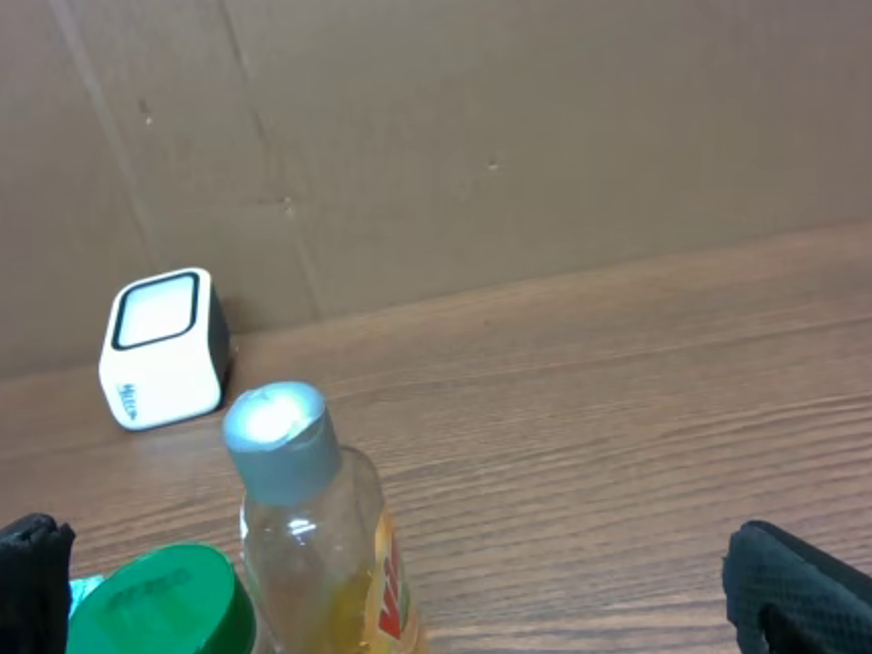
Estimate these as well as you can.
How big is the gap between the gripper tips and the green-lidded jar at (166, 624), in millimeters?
The green-lidded jar at (166, 624) is 181 mm away.
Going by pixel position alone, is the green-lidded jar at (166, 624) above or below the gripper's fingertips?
In the image, the green-lidded jar at (166, 624) is below the gripper's fingertips.
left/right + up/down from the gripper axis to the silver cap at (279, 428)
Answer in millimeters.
Move 38 mm left and 35 mm down.
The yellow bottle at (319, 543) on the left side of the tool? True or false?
true
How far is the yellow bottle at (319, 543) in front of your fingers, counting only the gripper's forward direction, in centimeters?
Estimated 7.5 cm.
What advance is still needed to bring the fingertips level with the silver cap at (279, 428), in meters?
0.082 m from the fingertips.
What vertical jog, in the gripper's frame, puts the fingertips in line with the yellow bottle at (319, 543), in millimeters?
It's 71 mm down.
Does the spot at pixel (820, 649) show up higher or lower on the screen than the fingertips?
In the photo, the spot at pixel (820, 649) appears lower than the fingertips.
